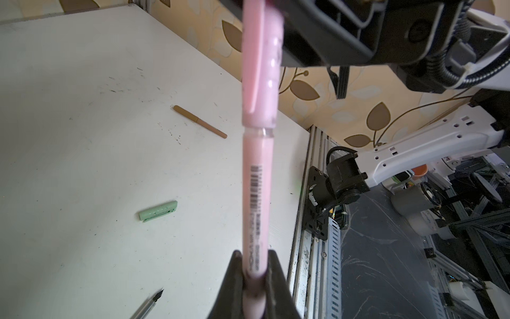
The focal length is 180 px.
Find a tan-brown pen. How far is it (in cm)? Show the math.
Position in the image: (200, 122)
Opposite edges: (173, 106), (226, 137)
Span in pixels = √((226 − 173)² + (137 − 106)²) = 61 px
Real span ≈ 14.1 cm
Distance = focal length × real span / span in pixels = 180 × 14.1 / 61 = 41.6 cm
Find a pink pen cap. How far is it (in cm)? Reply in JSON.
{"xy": [262, 68], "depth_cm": 5.6}
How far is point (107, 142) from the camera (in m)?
0.319
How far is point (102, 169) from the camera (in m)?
0.294
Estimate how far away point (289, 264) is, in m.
0.366
